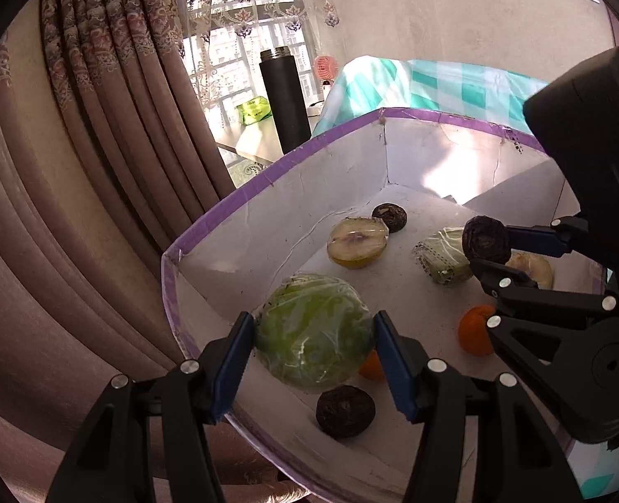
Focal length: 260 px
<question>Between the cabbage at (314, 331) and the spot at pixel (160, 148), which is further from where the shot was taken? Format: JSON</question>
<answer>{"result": "spot at pixel (160, 148)"}</answer>
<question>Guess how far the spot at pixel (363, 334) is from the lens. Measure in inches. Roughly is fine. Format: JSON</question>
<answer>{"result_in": 4}</answer>
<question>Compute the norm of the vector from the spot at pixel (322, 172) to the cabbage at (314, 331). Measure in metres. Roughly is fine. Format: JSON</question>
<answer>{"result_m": 0.20}</answer>
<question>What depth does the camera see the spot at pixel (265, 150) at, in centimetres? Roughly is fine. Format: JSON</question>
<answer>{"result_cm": 54}</answer>
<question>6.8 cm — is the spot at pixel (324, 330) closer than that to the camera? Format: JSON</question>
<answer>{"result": false}</answer>
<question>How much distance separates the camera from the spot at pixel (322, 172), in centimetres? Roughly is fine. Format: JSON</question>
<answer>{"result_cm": 26}</answer>
